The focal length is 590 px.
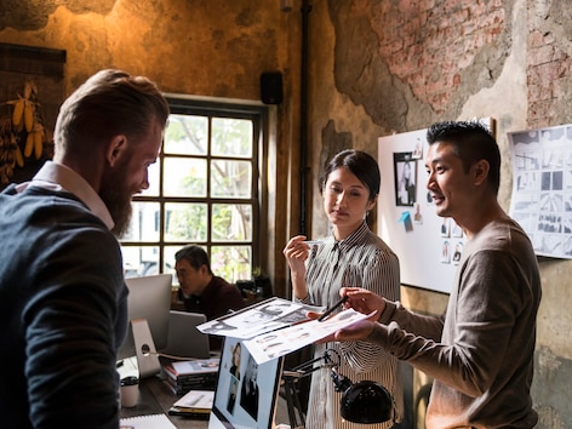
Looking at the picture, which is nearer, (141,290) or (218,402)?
(218,402)

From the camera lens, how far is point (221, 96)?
455 cm

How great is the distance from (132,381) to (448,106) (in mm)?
2028

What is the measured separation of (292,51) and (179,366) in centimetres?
283

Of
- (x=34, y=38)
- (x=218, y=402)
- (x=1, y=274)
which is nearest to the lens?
(x=1, y=274)

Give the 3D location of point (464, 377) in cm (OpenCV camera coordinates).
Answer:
(45, 41, 146)

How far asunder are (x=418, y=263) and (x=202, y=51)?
239cm

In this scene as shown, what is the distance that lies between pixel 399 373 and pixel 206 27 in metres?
3.16

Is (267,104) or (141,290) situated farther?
(267,104)

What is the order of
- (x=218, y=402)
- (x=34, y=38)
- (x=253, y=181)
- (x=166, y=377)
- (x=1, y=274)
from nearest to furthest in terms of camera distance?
1. (x=1, y=274)
2. (x=218, y=402)
3. (x=166, y=377)
4. (x=34, y=38)
5. (x=253, y=181)

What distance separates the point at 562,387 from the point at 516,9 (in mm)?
1642

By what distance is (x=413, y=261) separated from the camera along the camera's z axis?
3.25m

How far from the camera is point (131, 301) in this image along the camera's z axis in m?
2.87

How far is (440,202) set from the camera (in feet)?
5.77

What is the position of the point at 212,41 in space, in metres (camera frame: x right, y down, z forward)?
(-0.56, -1.33, 4.50)

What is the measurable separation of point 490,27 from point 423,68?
53 cm

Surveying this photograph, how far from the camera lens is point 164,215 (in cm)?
462

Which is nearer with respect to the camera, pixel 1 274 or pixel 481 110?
pixel 1 274

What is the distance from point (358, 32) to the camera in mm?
3918

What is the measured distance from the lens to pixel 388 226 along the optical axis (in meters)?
3.52

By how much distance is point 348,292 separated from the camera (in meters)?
1.79

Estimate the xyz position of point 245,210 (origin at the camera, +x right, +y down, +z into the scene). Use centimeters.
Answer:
(-33, -4, 486)

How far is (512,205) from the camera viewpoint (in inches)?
99.4
